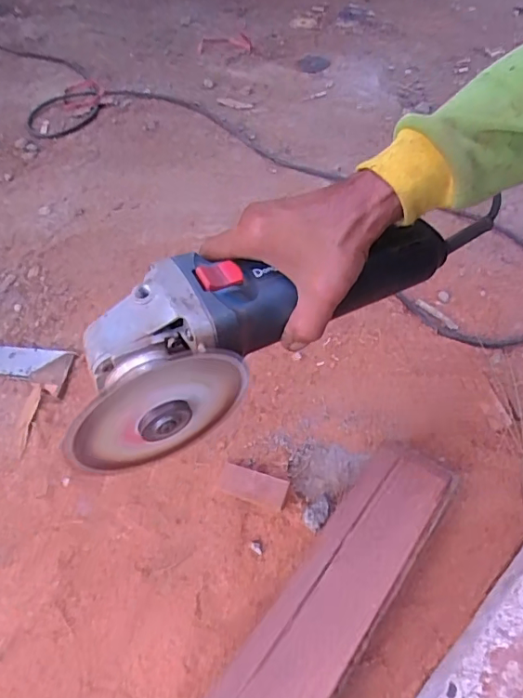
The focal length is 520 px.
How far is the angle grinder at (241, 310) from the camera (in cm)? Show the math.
Edges: (102, 470), (499, 196)
Real size ≈ 32.9 cm
Size in pixels = √((499 − 102)² + (470 − 196)²) = 482 px
Distance from the camera = focal length × real size / size in pixels = 520 × 32.9 / 482 = 35.5 cm
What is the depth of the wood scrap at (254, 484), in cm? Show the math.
Edges: (219, 478), (286, 499)
Real size ≈ 6.5 cm
Size in pixels = √((286 − 219)² + (499 − 478)²) = 70 px
Distance from the camera = focal length × real size / size in pixels = 520 × 6.5 / 70 = 48.3 cm
